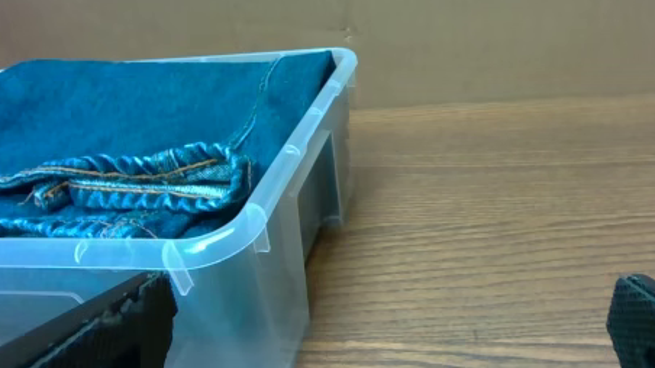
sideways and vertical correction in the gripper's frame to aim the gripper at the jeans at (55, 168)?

0.195 m left and 0.060 m down

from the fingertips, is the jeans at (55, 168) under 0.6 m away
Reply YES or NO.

YES

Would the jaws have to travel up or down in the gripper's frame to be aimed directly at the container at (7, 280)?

down

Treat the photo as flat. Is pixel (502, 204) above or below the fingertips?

above

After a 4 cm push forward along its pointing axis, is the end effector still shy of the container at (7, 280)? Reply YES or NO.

YES

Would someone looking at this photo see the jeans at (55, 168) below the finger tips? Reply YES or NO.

NO

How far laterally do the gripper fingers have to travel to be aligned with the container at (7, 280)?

0.178 m left

